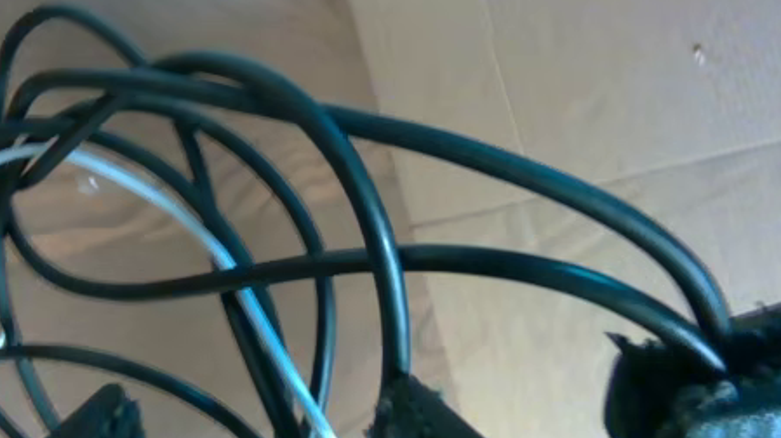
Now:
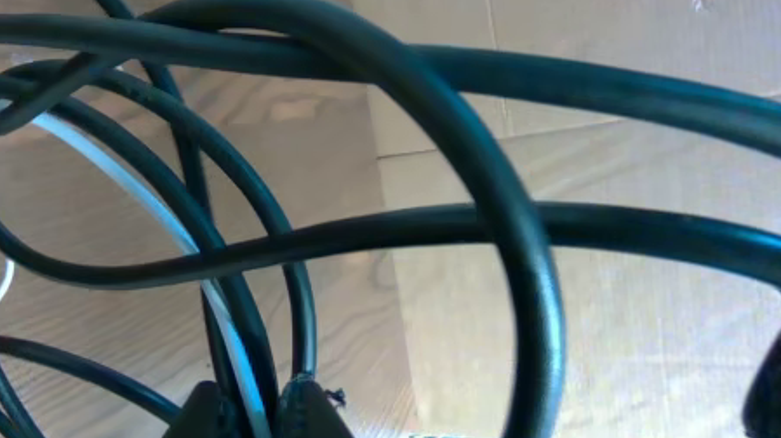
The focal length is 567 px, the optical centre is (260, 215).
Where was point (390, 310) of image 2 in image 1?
[438, 374]
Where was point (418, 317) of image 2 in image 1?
[468, 379]
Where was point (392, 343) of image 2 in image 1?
hidden
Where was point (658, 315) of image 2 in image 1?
hidden
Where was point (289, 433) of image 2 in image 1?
on the gripper
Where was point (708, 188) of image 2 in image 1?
[744, 232]
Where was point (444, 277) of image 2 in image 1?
[489, 337]
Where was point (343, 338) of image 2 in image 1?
hidden
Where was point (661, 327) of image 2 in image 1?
hidden
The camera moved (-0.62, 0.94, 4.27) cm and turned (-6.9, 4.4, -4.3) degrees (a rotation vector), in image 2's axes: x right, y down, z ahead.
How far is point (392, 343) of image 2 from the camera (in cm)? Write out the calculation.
Same point in image 1: hidden, so can't triangulate
Depth by eye ≈ 76.1 cm
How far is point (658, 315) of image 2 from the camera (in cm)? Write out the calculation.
Same point in image 1: hidden, so can't triangulate
Depth by eye ≈ 65.2 cm
